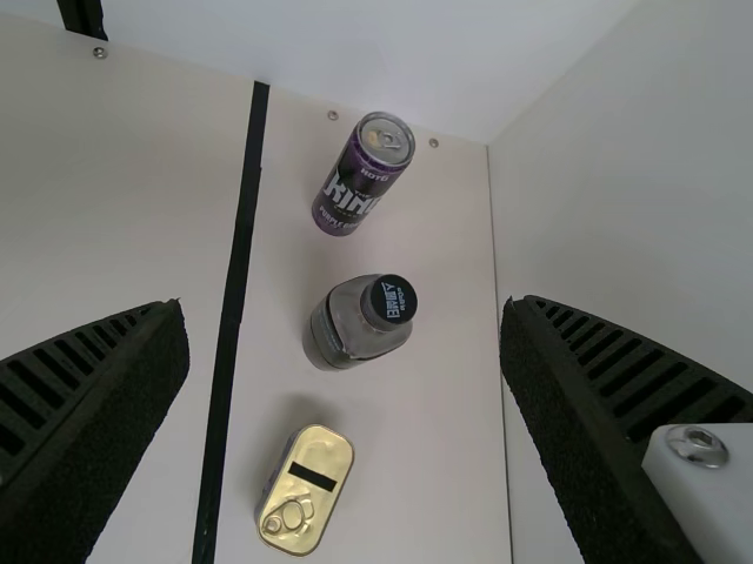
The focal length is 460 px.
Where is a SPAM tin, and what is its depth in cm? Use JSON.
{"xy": [306, 489], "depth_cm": 38.8}
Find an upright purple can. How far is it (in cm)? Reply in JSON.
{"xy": [353, 188], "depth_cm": 42.8}
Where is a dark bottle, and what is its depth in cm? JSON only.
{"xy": [348, 330], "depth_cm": 35.8}
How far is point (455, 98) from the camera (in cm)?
57.2
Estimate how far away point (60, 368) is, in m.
0.083
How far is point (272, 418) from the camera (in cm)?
43.8
